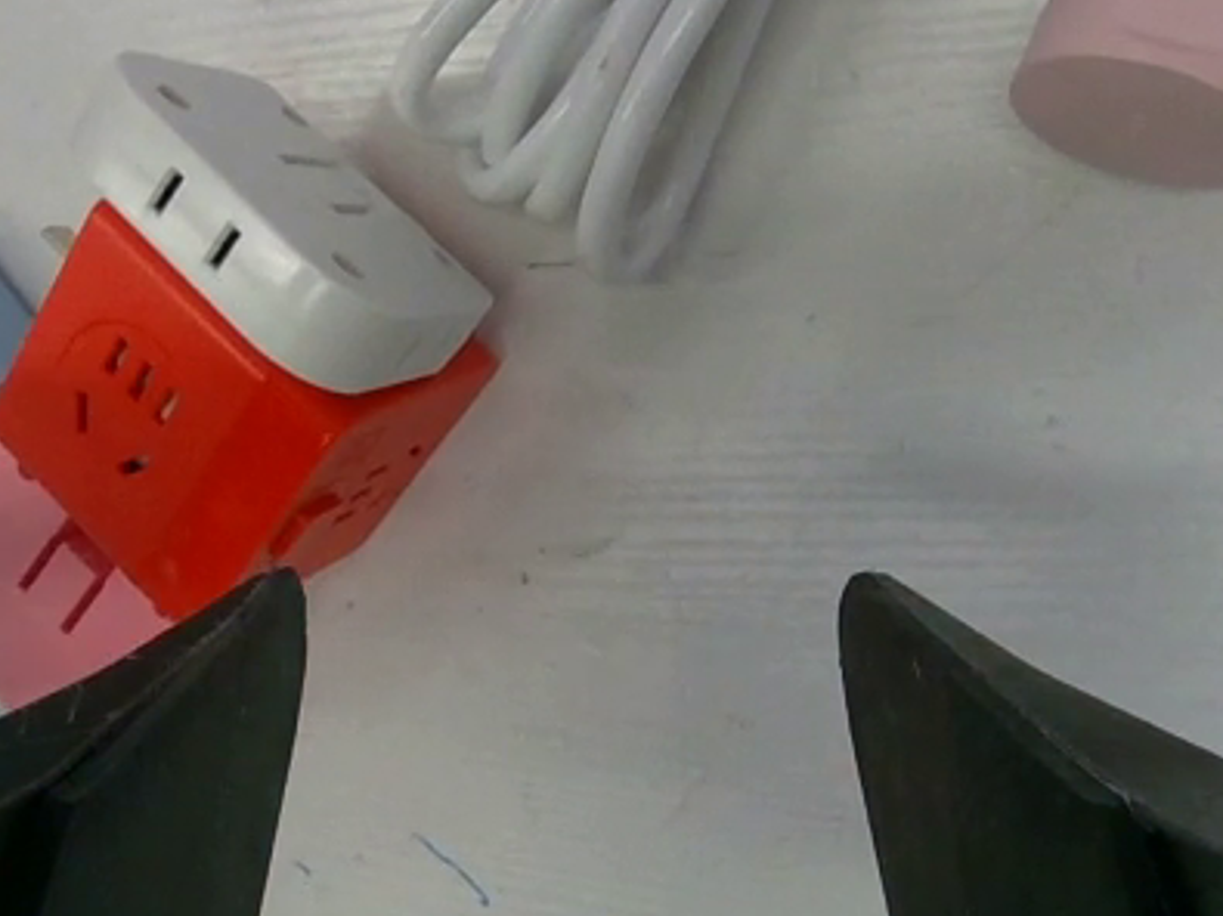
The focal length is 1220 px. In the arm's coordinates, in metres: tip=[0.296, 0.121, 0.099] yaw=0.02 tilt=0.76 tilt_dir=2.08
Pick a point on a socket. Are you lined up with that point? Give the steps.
Socket: at (218, 437)
Going straight down, the gripper lands at: (767, 456)
Gap right in the picture ≈ -0.078 m
Gap up in the picture ≈ 0.009 m
Picture right, in the arm's axes = (cos(yaw), sin(yaw)) = (cos(0.02), sin(0.02)) = (1.000, 0.020)
Picture up, in the arm's axes = (-sin(yaw), cos(yaw)) = (-0.020, 1.000)
Move = gap right × picture right + gap up × picture up = -0.078 × (1.000, 0.020) + 0.009 × (-0.020, 1.000) = (-0.078, 0.007) m
Goal = tip + move = (0.296, 0.121) + (-0.078, 0.007) = (0.218, 0.128) m
Distance to move = √((-0.078)² + 0.007²) = 0.078 m
Lined up (within 0.02 m)? 0.078 ≥ 0.02, so no
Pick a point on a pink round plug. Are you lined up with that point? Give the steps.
Pink round plug: at (1162, 82)
Going straight down, the gripper lands at: (767, 456)
Gap right in the picture ≈ 0.061 m
Gap up in the picture ≈ 0.063 m
Picture right, in the arm's axes = (cos(yaw), sin(yaw)) = (cos(0.02), sin(0.02)) = (1.000, 0.020)
Picture up, in the arm's axes = (-sin(yaw), cos(yaw)) = (-0.020, 1.000)
Move = gap right × picture right + gap up × picture up = 0.061 × (1.000, 0.020) + 0.063 × (-0.020, 1.000) = (0.060, 0.064) m
Goal = tip + move = (0.296, 0.121) + (0.060, 0.064) = (0.356, 0.185) m
Distance to move = √(0.060² + 0.064²) = 0.088 m
Lined up (within 0.02 m)? 0.088 ≥ 0.02, so no
